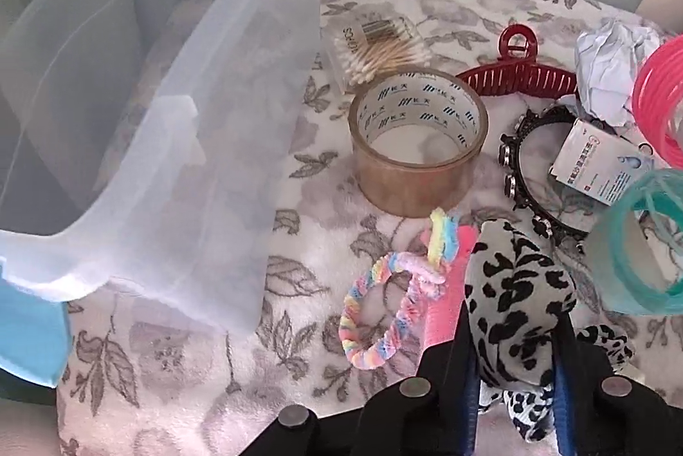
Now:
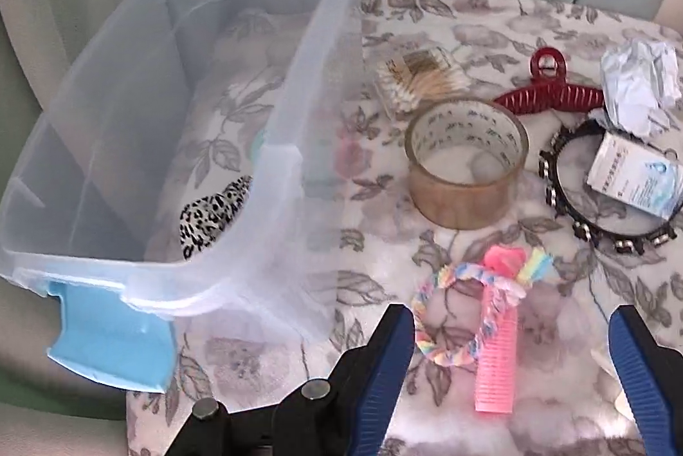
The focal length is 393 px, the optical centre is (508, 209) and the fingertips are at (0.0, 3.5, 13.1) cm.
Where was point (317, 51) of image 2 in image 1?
[234, 2]
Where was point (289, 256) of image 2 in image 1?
[196, 232]
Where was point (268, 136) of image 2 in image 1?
[161, 88]
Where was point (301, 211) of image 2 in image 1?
[219, 182]
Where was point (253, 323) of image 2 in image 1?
[175, 309]
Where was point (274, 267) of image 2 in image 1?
[164, 241]
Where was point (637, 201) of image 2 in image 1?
[605, 197]
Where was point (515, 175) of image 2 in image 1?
[471, 159]
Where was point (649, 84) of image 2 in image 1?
[628, 69]
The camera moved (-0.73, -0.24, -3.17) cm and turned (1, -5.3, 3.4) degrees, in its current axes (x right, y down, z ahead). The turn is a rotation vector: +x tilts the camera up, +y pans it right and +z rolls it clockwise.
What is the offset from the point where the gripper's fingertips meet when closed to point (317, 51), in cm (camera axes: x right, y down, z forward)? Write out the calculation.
In image 1: (234, 2)
Lens distortion: too large to triangulate
Estimated depth ≈ 13.8 cm
Right of the camera ≈ -7.8 cm
Down from the camera ≈ -6.4 cm
Offset = (right, down, depth) − fingertips = (-7.8, -6.4, 13.8) − (0.0, 3.5, 13.1) = (-7.8, -9.9, 0.7) cm
Is that point where the fingertips would close? no
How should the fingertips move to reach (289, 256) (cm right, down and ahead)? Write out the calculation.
In image 1: (196, 232)
Lens distortion: too large to triangulate
Estimated depth ≈ 15.2 cm
Right of the camera ≈ -9.6 cm
Down from the camera ≈ 2.1 cm
Offset = (right, down, depth) − fingertips = (-9.6, 2.1, 15.2) − (0.0, 3.5, 13.1) = (-9.6, -1.4, 2.1) cm
Is that point where the fingertips would close? no
